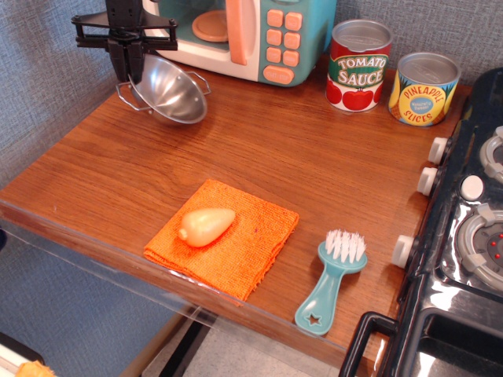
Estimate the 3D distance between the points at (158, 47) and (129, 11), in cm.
4.8
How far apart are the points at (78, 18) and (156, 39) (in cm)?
7.8
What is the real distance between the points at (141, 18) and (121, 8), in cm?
2.9
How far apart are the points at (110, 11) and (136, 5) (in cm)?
2.5
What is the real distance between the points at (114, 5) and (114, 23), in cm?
1.8
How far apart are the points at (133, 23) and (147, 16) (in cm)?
2.5
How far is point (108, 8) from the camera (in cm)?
45.4
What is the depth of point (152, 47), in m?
0.492
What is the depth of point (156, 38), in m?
0.489
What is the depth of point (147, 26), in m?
0.471
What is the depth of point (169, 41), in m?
0.489
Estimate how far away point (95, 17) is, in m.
0.476
